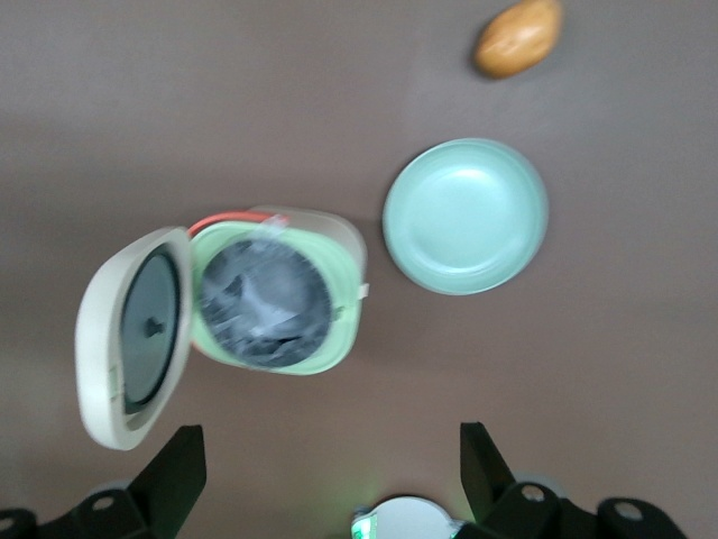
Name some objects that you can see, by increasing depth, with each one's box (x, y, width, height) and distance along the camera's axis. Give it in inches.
1. white round device: [75, 228, 117, 222], 13.6 in
2. brown potato: [475, 0, 87, 79], 18.0 in
3. light blue plate: [384, 139, 163, 156], 22.3 in

